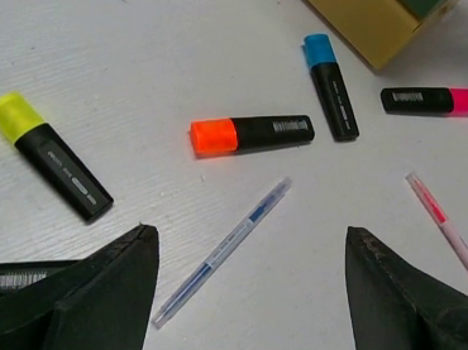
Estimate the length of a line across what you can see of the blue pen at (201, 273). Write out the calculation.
Real size ≈ 15.7 cm
Edges: (153, 326), (290, 179)
Size in pixels = sqrt((290 - 153)^2 + (326 - 179)^2) = 201 px
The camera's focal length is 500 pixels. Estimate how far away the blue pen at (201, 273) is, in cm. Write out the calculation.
Distance from the camera = focal length * real size / size in pixels = 500 * 15.7 / 201 = 39.1 cm
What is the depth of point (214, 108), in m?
0.41
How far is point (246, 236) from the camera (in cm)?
37.6
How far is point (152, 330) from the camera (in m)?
0.33
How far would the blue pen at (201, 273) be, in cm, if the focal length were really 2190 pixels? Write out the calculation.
Distance from the camera = focal length * real size / size in pixels = 2190 * 15.7 / 201 = 171.1 cm
